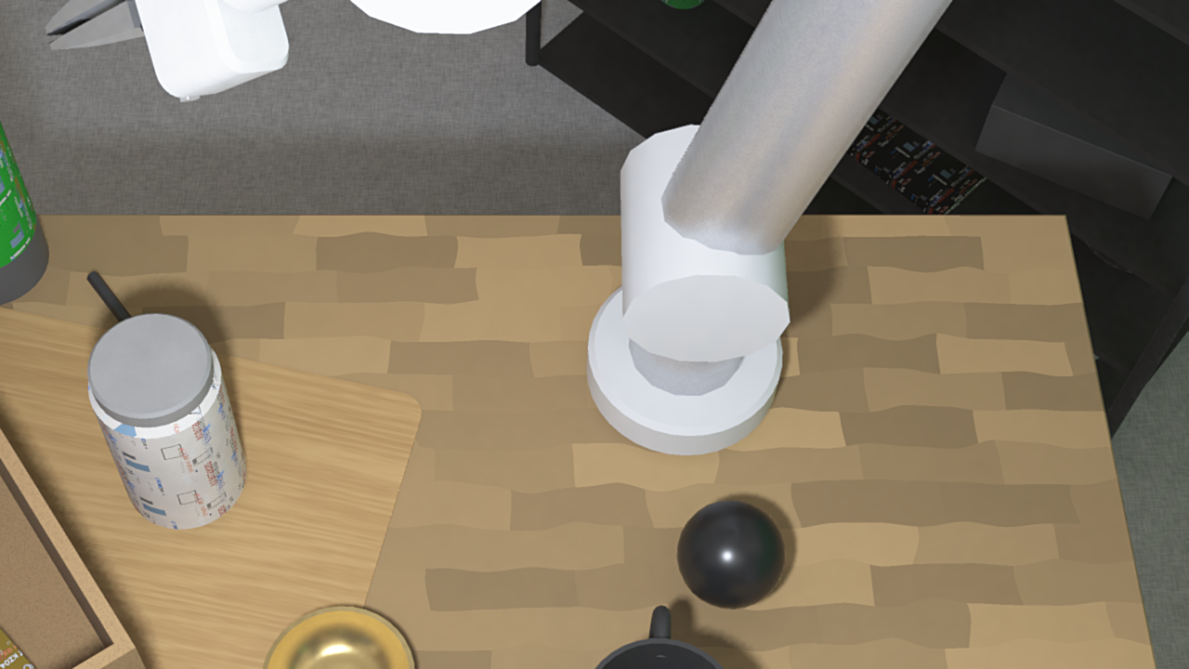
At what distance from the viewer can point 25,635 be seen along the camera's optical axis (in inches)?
42.62

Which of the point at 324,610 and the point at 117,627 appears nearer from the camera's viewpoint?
the point at 117,627

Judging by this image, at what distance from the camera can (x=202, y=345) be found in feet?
3.368

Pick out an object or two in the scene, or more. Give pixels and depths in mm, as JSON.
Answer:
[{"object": "ball", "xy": [731, 554], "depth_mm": 1066}]

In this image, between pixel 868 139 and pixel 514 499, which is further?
pixel 868 139

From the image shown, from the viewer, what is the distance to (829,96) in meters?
0.894

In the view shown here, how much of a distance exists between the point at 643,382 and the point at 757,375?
0.075m

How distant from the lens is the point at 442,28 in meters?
0.761

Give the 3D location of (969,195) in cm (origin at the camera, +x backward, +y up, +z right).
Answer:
(-197.9, 15.3, 41.4)

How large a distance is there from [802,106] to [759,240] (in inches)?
4.69

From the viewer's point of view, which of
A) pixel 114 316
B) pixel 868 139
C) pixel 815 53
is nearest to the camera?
pixel 815 53

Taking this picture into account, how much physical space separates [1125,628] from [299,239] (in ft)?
1.987

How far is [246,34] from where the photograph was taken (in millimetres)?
825

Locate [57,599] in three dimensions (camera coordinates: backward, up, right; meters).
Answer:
(-1.095, -0.162, -0.329)

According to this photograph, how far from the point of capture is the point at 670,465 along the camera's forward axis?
1.166 meters

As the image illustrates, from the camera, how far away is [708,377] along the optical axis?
3.729 ft

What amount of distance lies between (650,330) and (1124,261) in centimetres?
86.2

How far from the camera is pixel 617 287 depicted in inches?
48.66
